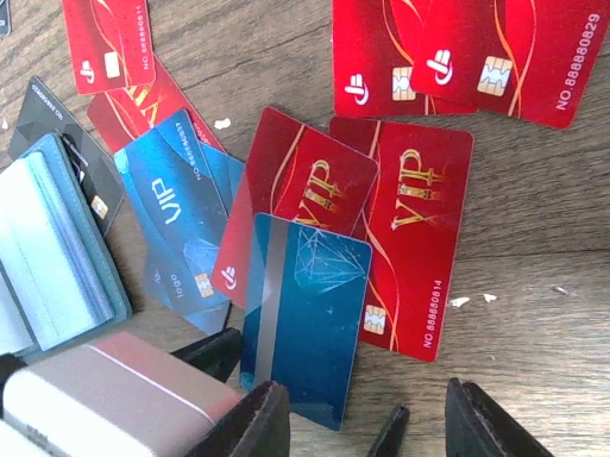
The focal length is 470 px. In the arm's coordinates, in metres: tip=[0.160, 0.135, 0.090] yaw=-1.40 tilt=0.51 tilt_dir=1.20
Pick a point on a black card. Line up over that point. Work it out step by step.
Black card: pixel (43, 114)
Where the gripper would land: (464, 302)
Offset right in the image ≈ -0.227 m
Offset up in the image ≈ 0.074 m
Image right, in the arm's axes = (cos(yaw), sin(yaw)) = (cos(-1.40), sin(-1.40)) = (0.170, -0.985)
Image up, in the arm's axes = (-sin(yaw), cos(yaw)) = (0.985, 0.170)
Move = offset right * image right + offset up * image up = -0.227 * (0.170, -0.985) + 0.074 * (0.985, 0.170) = (0.034, 0.236) m
New position = tip + move = (0.160, 0.135) + (0.034, 0.236) = (0.194, 0.371) m
Length of the move = sqrt(0.034^2 + 0.236^2) = 0.238 m
Lined up before the move (within 0.02 m)? 0.238 >= 0.02, so no
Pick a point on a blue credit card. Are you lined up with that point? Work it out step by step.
Blue credit card: pixel (309, 273)
Where the gripper would land: (464, 302)
Offset right in the image ≈ -0.062 m
Offset up in the image ≈ 0.005 m
Image right, in the arm's axes = (cos(yaw), sin(yaw)) = (cos(-1.40), sin(-1.40)) = (0.170, -0.985)
Image up, in the arm's axes = (-sin(yaw), cos(yaw)) = (0.985, 0.170)
Move = offset right * image right + offset up * image up = -0.062 * (0.170, -0.985) + 0.005 * (0.985, 0.170) = (-0.006, 0.062) m
New position = tip + move = (0.160, 0.135) + (-0.006, 0.062) = (0.154, 0.197) m
Length of the move = sqrt((-0.006)^2 + 0.062^2) = 0.062 m
Lined up (within 0.02 m)? 0.062 >= 0.02, so no
